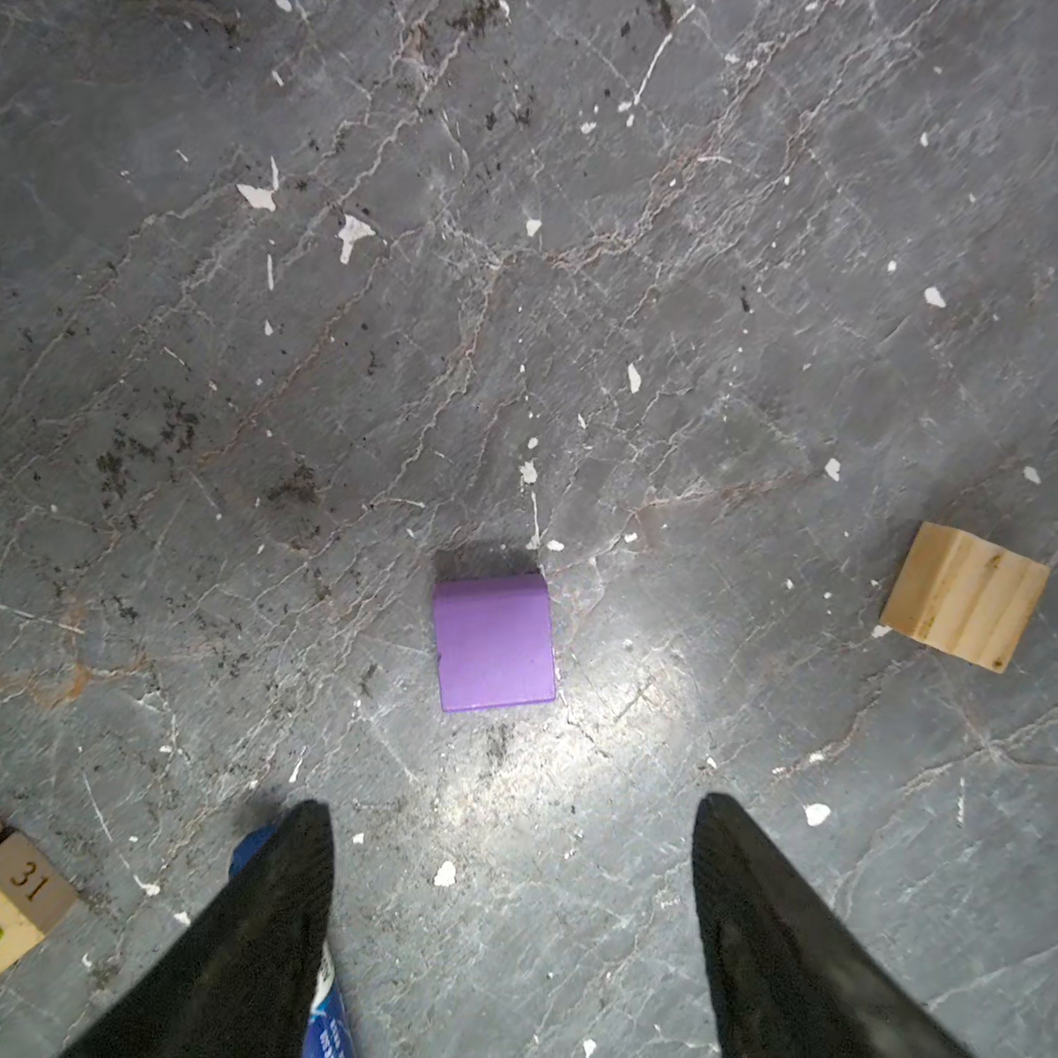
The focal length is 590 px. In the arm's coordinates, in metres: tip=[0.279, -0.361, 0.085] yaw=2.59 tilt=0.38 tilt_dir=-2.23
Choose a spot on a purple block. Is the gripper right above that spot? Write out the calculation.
Purple block: pixel (489, 614)
Spot straight below the gripper: (498, 692)
Error right in the picture ≈ -0.003 m
Error up in the picture ≈ 0.020 m
Picture right, in the arm's axes = (cos(yaw), sin(yaw)) = (cos(2.59), sin(2.59)) = (-0.852, 0.524)
Picture up, in the arm's axes = (-sin(yaw), cos(yaw)) = (-0.524, -0.852)
Move = error right * picture right + error up * picture up = -0.003 * (-0.852, 0.524) + 0.020 * (-0.524, -0.852) = (-0.008, -0.019) m
New position = tip + move = (0.279, -0.361) + (-0.008, -0.019) = (0.271, -0.380) m
Distance to move = sqrt((-0.008)^2 + (-0.019)^2) = 0.021 m
Lined up (within 0.02 m)? 0.021 >= 0.02, so no
